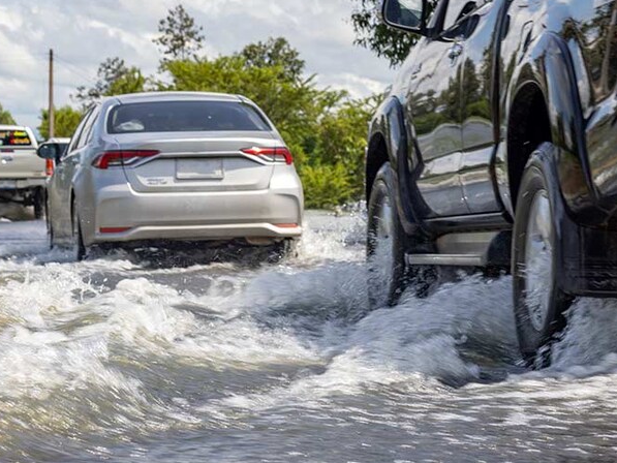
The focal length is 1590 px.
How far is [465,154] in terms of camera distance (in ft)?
24.4

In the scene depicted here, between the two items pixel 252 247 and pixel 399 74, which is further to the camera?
pixel 252 247

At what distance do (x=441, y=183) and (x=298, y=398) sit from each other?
92.0 inches

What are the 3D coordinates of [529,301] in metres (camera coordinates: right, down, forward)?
(0.90, 0.29, 6.53)

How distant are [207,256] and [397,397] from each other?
8230 millimetres

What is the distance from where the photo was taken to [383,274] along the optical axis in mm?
9124

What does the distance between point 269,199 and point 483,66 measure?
5979mm

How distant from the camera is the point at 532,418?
5285 mm

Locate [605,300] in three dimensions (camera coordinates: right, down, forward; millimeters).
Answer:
(1185, 275, 6389)

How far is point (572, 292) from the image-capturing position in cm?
580

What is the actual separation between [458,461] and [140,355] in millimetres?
2633

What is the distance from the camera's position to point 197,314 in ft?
29.3

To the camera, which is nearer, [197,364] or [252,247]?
[197,364]

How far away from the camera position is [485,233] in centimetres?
767

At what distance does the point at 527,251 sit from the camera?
655 centimetres

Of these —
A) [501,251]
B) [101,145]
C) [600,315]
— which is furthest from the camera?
[101,145]

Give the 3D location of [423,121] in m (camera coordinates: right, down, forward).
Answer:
(0.59, -0.57, 8.19)

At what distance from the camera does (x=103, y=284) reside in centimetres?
1077

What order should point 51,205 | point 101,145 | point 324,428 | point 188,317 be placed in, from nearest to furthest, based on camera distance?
1. point 324,428
2. point 188,317
3. point 101,145
4. point 51,205

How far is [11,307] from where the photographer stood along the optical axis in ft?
29.1

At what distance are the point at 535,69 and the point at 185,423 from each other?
6.30 ft

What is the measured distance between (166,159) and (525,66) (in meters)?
6.81

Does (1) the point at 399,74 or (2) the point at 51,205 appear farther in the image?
(2) the point at 51,205
